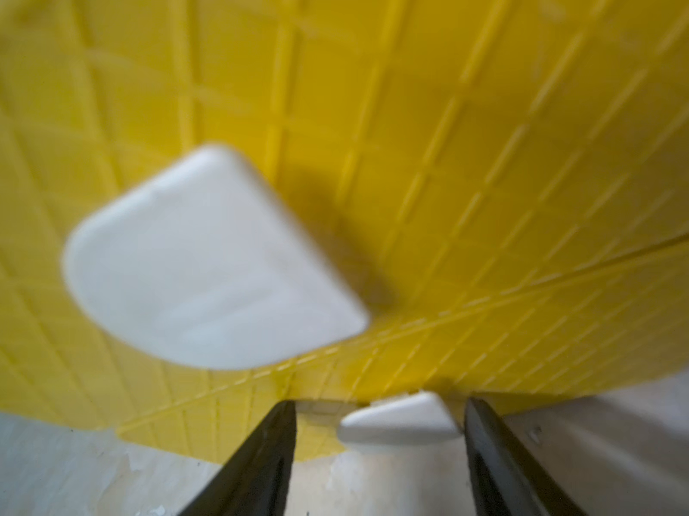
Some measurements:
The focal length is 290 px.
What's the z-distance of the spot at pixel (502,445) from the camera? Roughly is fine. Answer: 0.07 m.
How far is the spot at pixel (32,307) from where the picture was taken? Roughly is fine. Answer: 0.06 m.
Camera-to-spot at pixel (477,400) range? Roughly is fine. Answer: 0.09 m.
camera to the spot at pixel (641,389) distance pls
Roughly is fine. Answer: 0.09 m.
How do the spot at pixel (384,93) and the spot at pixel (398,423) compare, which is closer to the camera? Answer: The spot at pixel (384,93).
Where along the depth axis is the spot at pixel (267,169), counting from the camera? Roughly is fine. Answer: 0.05 m.
